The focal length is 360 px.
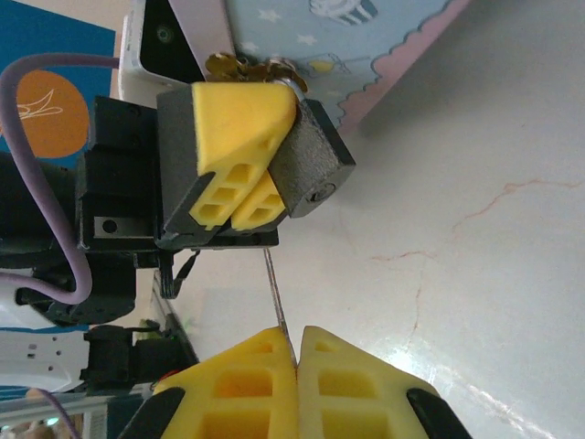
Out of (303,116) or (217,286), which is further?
(217,286)

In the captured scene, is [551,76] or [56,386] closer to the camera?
[551,76]

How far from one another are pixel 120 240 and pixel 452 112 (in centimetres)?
15.9

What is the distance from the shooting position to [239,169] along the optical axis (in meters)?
0.128

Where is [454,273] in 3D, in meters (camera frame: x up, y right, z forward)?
(-0.024, 0.071, 0.155)

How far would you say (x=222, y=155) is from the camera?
116 mm

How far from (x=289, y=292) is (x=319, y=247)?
0.176 feet

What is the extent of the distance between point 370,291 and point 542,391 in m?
0.091

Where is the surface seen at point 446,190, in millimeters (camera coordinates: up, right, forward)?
(13, 71, 162)

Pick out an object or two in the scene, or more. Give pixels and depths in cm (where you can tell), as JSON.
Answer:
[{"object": "thin key", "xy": [276, 293]}, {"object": "padlock", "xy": [315, 169], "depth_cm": 11.4}, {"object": "table", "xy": [484, 201], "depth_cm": 14.6}, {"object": "tin", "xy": [366, 37]}]

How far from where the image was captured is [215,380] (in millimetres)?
68

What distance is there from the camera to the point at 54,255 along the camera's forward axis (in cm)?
21.5

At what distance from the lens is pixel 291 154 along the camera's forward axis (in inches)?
4.80

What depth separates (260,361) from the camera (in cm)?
7.4

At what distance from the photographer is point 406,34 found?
11.6 centimetres

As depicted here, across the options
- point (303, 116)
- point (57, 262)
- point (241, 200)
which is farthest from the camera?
point (57, 262)

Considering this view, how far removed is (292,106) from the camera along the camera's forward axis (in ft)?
0.391

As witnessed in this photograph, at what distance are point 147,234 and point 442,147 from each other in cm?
14.1
